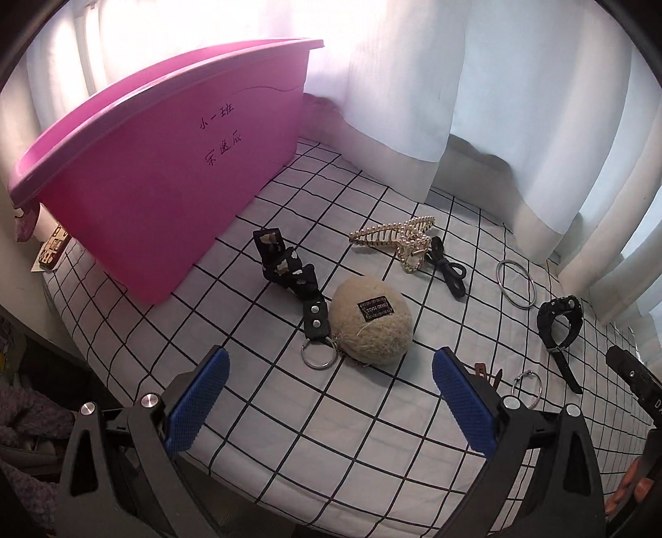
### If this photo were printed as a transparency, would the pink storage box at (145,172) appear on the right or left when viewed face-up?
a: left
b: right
a

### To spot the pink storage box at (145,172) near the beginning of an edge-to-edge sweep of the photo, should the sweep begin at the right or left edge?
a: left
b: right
a

